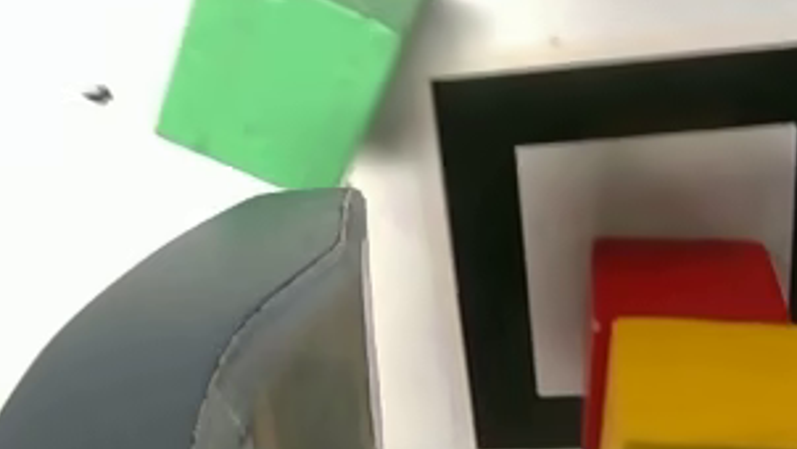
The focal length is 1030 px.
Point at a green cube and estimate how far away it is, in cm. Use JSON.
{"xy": [296, 27], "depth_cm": 19.1}
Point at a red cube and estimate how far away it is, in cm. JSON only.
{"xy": [642, 278], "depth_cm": 22.8}
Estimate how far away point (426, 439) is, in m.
0.286
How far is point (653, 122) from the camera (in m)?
0.229
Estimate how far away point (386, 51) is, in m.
0.191
